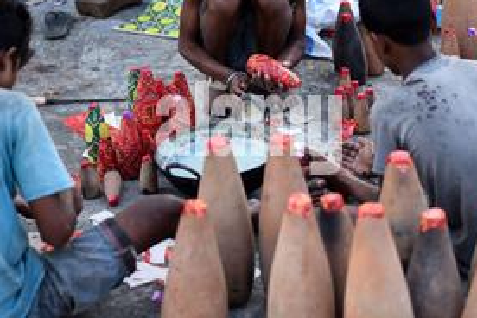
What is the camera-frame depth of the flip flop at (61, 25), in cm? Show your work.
Edges: (43, 21), (75, 21)
True span across the view: about 18.8 cm
Span in pixels = 75 - 43 = 32 px
Focal length: about 1030 px
Distance = focal length * true span / span in pixels = 1030 * 18.8 / 32 = 605.1 cm
